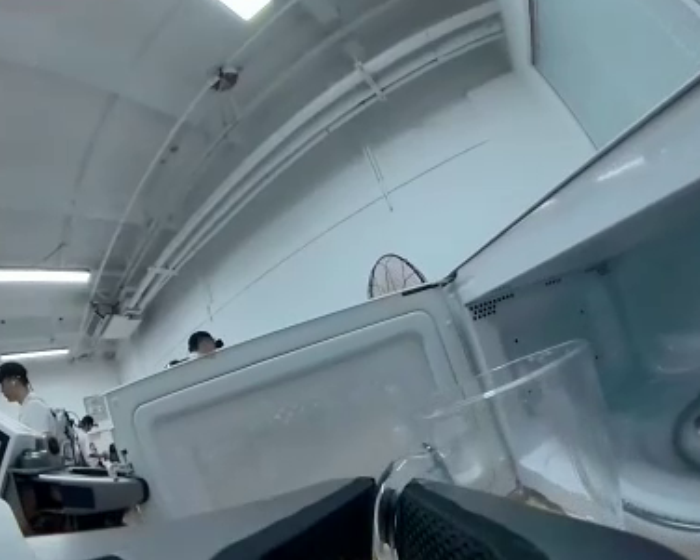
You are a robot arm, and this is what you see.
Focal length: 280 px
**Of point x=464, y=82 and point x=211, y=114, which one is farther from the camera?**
point x=211, y=114

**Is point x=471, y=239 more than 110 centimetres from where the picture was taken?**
yep

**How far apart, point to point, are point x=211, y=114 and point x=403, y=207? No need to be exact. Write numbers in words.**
two hundred four centimetres

